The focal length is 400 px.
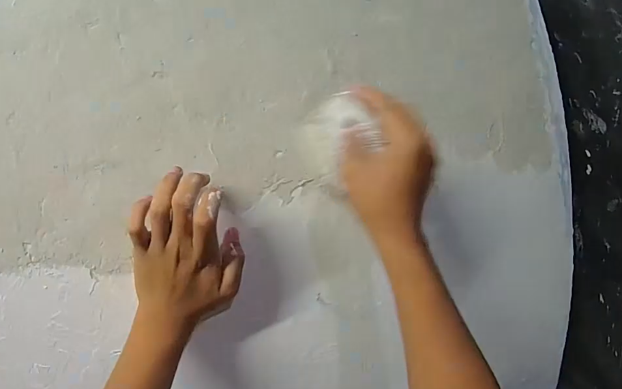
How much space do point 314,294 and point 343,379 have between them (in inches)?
5.30

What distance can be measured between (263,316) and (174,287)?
124 mm

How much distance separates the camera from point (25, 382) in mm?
320

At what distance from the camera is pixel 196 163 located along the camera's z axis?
361 mm

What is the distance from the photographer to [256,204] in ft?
1.275

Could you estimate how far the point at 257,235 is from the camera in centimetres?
39.4

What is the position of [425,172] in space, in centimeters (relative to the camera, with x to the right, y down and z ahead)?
(9.8, -1.9, 33.0)

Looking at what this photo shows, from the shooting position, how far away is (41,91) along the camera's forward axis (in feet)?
0.970

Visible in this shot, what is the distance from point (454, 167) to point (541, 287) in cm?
30.9

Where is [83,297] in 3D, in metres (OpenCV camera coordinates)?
(-0.218, 0.102, 0.336)

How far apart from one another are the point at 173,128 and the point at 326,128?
5.93 inches

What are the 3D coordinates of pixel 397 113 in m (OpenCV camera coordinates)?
(0.073, -0.065, 0.320)

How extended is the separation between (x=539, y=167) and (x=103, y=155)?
0.572m

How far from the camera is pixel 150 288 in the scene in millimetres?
325

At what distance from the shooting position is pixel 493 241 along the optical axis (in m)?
0.517

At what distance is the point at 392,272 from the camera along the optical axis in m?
0.318

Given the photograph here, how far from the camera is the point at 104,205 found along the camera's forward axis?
0.336 m
